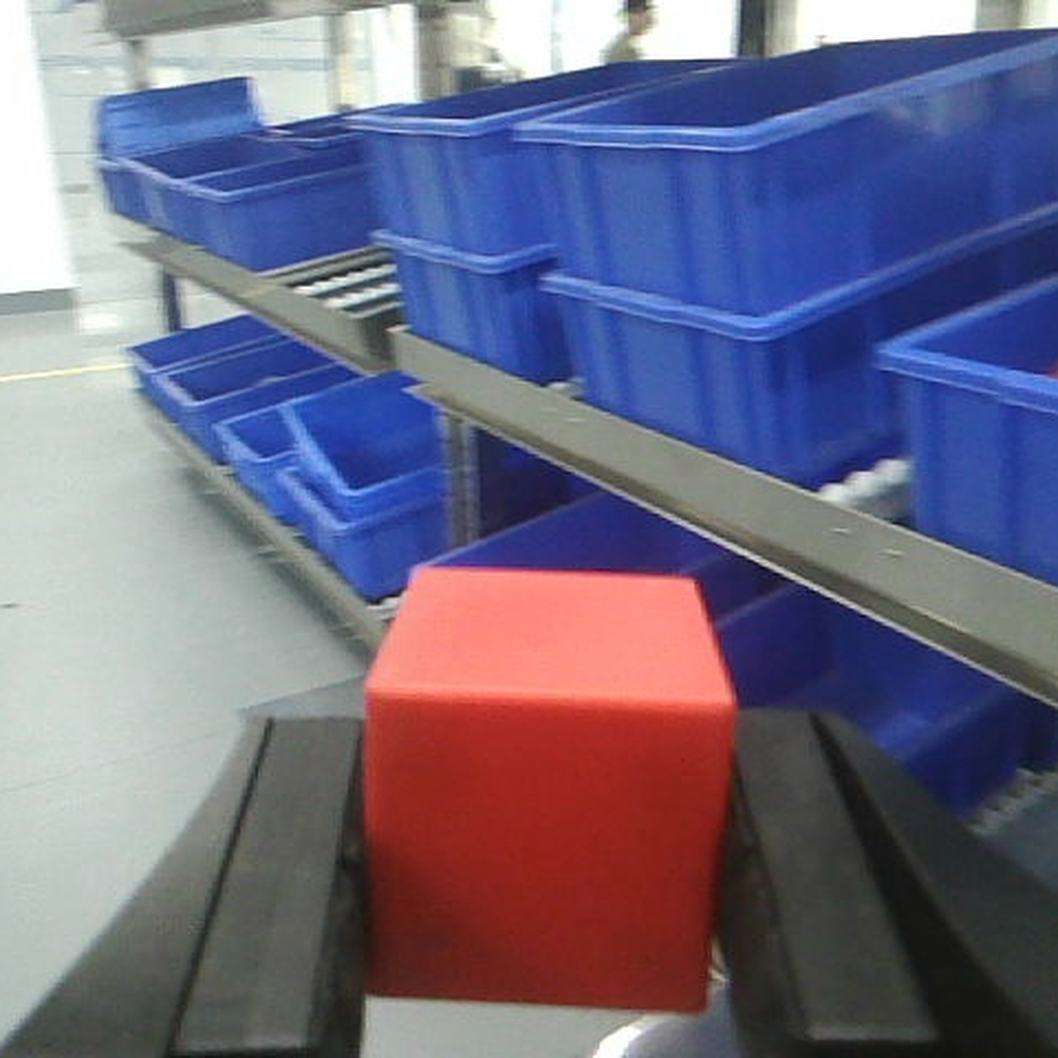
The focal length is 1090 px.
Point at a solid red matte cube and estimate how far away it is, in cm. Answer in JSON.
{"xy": [552, 710], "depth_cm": 9.9}
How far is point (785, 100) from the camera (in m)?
1.346
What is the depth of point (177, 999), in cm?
7.6
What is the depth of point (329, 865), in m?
0.091
